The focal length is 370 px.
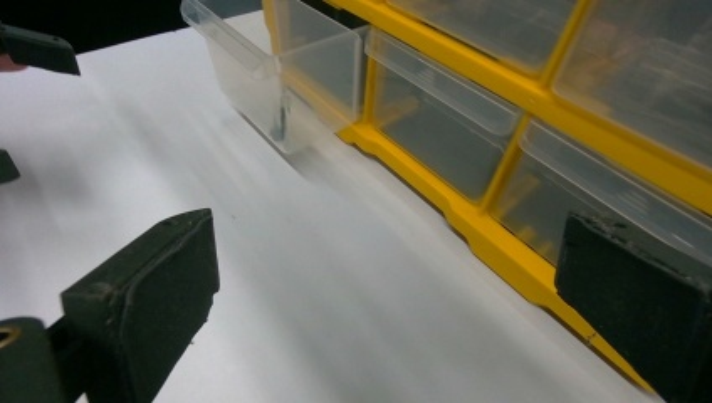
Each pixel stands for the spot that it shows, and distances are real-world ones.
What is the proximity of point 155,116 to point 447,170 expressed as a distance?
0.897 ft

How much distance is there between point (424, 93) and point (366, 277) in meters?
0.126

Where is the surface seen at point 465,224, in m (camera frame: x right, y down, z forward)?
(0.074, 0.015, 0.242)

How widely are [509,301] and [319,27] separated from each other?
0.238 m

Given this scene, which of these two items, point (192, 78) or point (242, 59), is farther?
point (192, 78)

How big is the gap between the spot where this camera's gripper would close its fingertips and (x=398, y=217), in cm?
16.1

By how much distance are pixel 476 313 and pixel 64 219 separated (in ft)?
0.950

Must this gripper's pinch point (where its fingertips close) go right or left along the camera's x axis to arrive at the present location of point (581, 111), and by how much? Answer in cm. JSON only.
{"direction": "right", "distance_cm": 9.2}

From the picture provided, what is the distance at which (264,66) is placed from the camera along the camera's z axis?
21.5 cm

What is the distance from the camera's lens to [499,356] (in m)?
0.207

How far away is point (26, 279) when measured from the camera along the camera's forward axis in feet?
0.744

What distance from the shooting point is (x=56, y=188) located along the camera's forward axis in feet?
0.907

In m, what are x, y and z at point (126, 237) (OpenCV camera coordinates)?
(-0.158, 0.024, 0.251)

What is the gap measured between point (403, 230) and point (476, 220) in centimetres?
5.1

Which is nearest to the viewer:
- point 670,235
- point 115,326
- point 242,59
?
point 115,326

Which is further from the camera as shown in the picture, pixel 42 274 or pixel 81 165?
pixel 81 165

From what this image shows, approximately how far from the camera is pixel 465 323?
219 mm

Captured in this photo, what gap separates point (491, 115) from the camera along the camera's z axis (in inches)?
7.59

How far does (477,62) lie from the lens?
0.191 meters

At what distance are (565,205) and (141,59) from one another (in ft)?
1.451

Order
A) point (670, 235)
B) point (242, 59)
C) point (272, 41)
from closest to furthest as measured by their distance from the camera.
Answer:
1. point (670, 235)
2. point (242, 59)
3. point (272, 41)

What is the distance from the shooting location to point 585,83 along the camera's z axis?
0.512 ft

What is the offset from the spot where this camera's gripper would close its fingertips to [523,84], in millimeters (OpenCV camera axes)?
(73, -66, 65)

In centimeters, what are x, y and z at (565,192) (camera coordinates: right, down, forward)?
(11.0, -0.5, 18.9)

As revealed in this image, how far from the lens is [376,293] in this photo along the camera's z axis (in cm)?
23.1

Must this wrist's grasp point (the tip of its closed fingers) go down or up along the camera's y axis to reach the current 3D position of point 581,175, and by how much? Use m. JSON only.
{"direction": "up", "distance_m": 0.021}

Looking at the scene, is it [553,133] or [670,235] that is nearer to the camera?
[670,235]
